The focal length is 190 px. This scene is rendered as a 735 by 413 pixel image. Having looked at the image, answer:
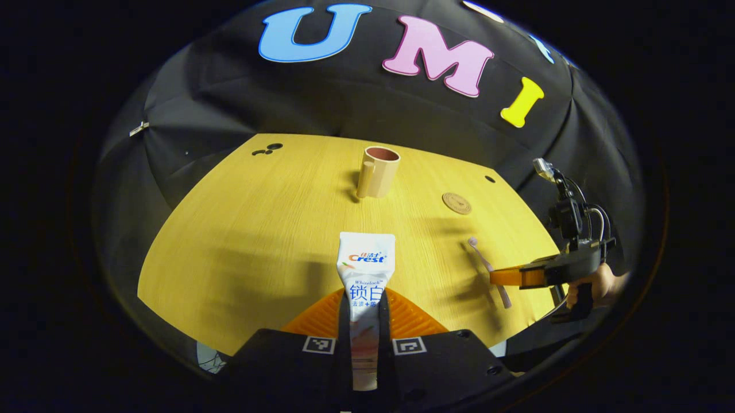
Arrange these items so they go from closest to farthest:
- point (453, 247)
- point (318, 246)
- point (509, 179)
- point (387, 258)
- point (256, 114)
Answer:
point (387, 258), point (318, 246), point (453, 247), point (256, 114), point (509, 179)

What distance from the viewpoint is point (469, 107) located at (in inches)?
18.79

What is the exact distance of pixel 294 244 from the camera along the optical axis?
0.28 m

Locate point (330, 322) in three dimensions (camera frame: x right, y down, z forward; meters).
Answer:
(-0.022, 0.075, 0.089)

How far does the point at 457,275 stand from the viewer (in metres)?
0.28

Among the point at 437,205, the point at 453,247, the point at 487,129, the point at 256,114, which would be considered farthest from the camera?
the point at 487,129

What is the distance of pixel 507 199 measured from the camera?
55.2 cm

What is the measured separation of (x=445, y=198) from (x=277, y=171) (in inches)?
17.60

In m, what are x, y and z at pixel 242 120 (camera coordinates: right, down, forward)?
(-0.464, -0.381, 0.484)

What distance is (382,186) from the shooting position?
1.267 feet

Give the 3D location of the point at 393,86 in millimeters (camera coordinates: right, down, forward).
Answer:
(83, -437, 442)

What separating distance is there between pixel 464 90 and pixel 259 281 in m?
0.78

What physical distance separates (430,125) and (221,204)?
0.69m

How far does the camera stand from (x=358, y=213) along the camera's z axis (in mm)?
363

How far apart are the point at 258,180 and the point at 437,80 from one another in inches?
24.27

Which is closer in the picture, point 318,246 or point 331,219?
point 318,246

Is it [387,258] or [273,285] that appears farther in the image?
[273,285]

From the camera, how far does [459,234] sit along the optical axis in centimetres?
36.7

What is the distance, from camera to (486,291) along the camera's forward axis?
263mm

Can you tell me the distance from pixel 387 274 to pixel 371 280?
1.3 centimetres

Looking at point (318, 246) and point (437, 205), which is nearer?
point (318, 246)

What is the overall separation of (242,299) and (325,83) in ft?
2.10

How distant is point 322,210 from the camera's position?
350 mm
